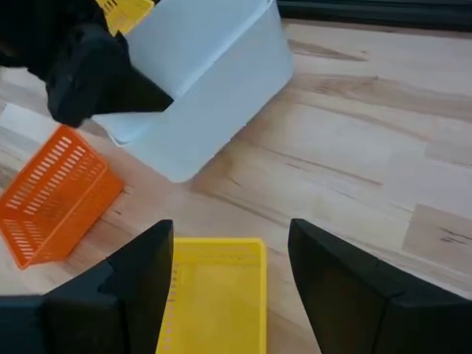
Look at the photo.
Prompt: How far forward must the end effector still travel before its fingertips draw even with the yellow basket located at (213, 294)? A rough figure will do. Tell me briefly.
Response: 16 centimeters from the fingertips.

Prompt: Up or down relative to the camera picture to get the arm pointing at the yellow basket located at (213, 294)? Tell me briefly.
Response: Down from the camera's view.

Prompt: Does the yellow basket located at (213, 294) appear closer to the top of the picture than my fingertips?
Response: No.

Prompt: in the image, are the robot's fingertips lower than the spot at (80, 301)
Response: No.

